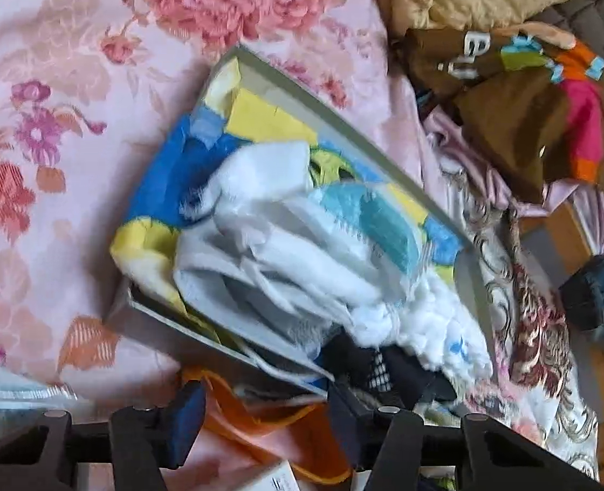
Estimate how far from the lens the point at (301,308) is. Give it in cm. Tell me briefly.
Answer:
The point at (301,308) sits about 16.2 centimetres away.
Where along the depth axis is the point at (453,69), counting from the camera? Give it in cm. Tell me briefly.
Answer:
59.2 centimetres.
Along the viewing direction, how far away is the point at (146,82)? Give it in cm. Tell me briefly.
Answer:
About 25.2 centimetres from the camera.
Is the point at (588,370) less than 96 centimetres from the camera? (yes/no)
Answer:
yes
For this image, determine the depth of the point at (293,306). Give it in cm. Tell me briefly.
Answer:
It's 15.7 centimetres away.
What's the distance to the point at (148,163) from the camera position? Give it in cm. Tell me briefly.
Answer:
Estimated at 21.9 centimetres.
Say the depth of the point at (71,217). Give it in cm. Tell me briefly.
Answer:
Depth: 16.5 centimetres.
